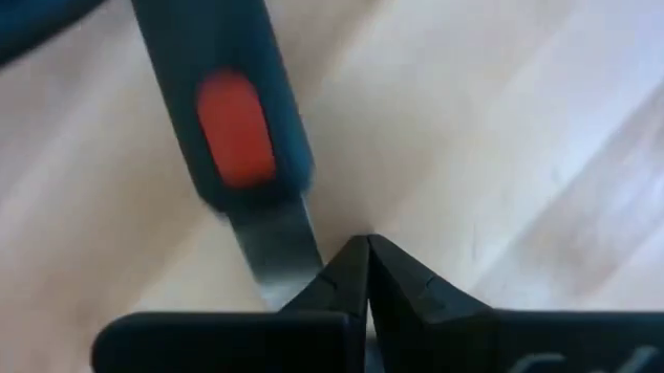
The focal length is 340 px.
Query: The point at x=263, y=259 is how far from the point at x=106, y=95 in cm?
Result: 5.8
Query: Please report the distance between the lens and the point at x=106, y=95. Use cm.
Result: 8.3
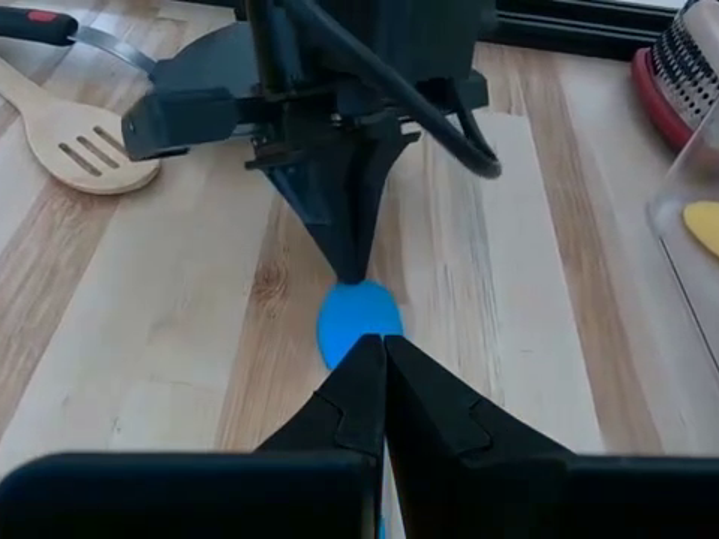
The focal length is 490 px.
Query: The point at x=26, y=47 is how far from the point at x=516, y=160 in cm?
Result: 37.1
Query: Please report the distance between the lens and the point at x=516, y=160. Use cm.
Result: 34.6
